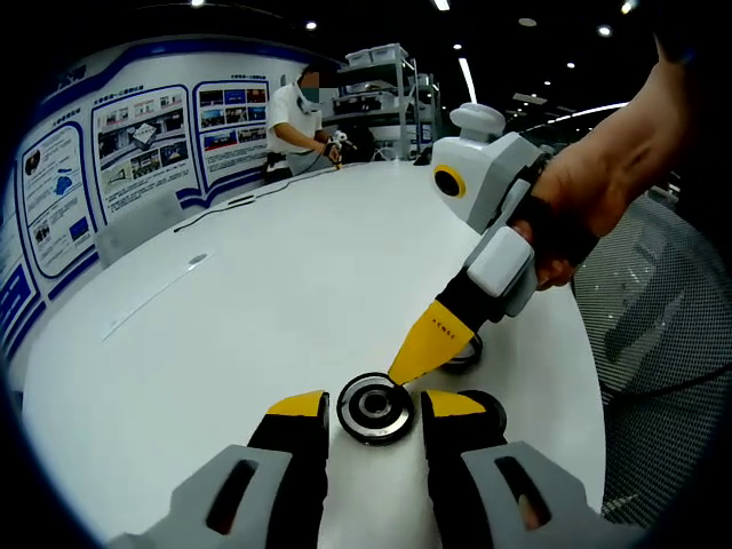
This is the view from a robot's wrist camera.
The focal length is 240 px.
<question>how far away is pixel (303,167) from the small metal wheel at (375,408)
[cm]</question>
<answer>161.3</answer>
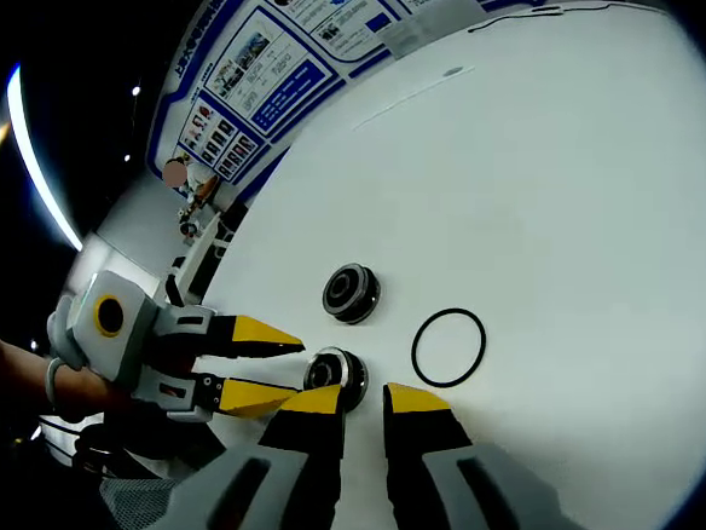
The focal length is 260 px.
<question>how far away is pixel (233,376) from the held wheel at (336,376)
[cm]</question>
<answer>20.2</answer>
